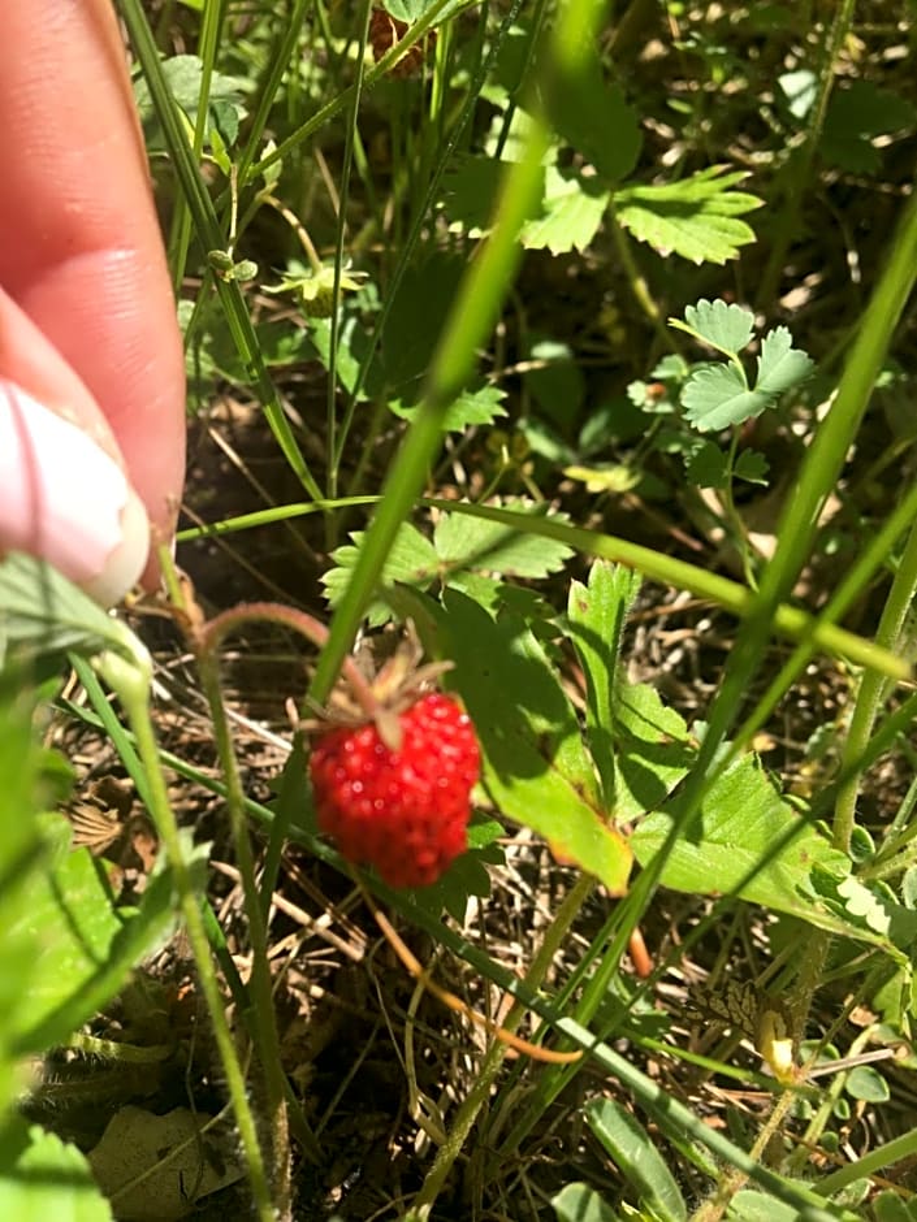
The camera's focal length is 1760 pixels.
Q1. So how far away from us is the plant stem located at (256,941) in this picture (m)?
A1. 0.133

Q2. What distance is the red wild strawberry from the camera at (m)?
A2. 0.120

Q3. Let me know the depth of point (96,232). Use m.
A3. 0.170

